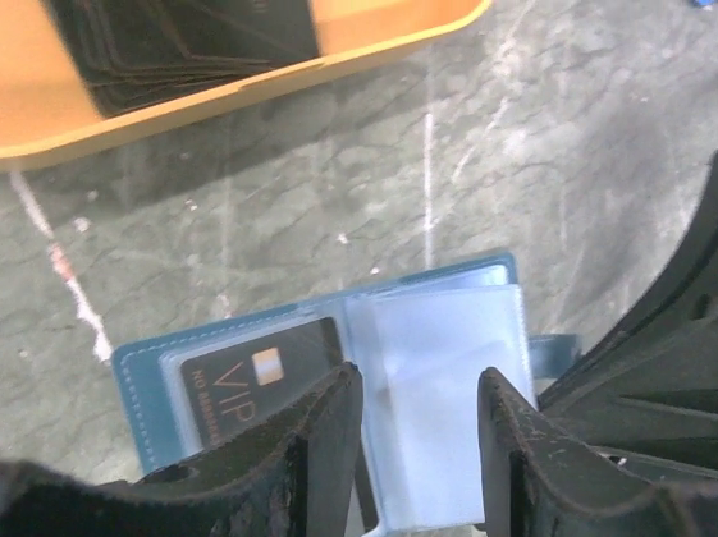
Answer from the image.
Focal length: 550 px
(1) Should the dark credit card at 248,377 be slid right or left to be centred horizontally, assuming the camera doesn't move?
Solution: Right
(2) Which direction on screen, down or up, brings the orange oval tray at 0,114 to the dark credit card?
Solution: Down
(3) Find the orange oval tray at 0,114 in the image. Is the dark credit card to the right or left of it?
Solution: Right
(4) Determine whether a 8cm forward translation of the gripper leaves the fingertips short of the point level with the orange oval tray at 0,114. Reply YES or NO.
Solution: NO
